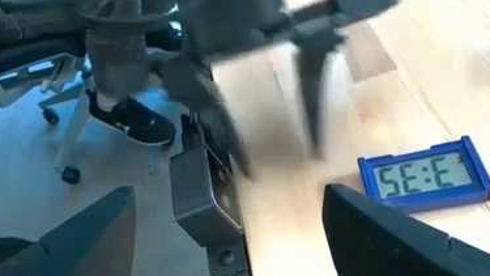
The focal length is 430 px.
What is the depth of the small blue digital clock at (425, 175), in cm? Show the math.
Actual size ≈ 3.4 cm
Endpoints: (420, 151), (433, 208)
Size in the image = sqrt((433 - 420)^2 + (208 - 151)^2) = 58 px
Depth = focal length * actual size / size in the image = 430 * 3.4 / 58 = 25.2 cm
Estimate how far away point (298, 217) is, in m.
0.264
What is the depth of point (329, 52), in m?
0.253
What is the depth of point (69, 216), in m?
1.465
